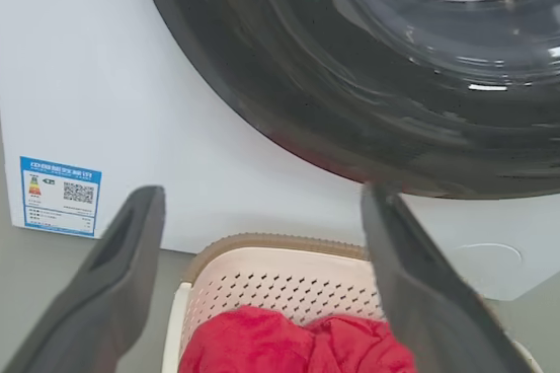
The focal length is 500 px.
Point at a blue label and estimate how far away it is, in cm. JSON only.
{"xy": [58, 187], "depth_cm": 46.6}
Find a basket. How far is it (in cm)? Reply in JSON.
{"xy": [293, 275], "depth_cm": 48.3}
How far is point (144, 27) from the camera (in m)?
0.340
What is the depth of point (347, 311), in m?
0.529
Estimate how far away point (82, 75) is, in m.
0.369
